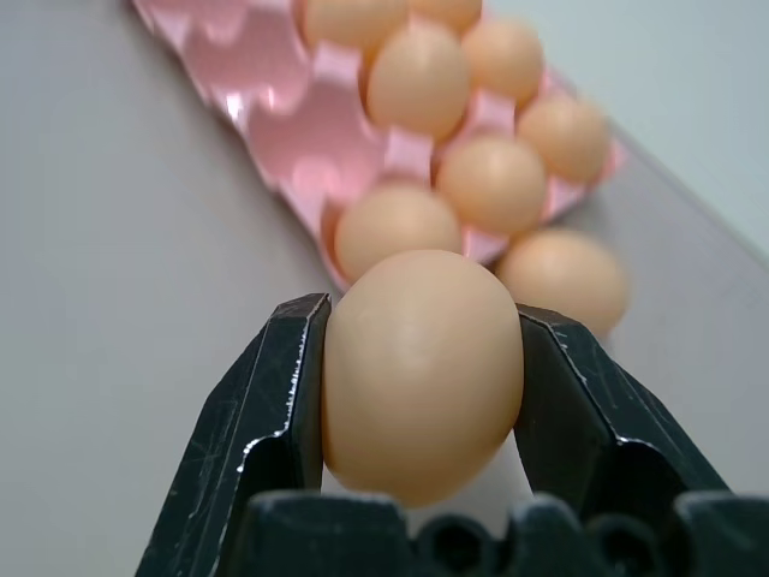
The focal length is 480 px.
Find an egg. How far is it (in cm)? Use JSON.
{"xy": [423, 355], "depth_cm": 7.6}
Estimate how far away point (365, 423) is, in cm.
7.5
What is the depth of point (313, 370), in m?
0.075
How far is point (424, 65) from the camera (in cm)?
17.6
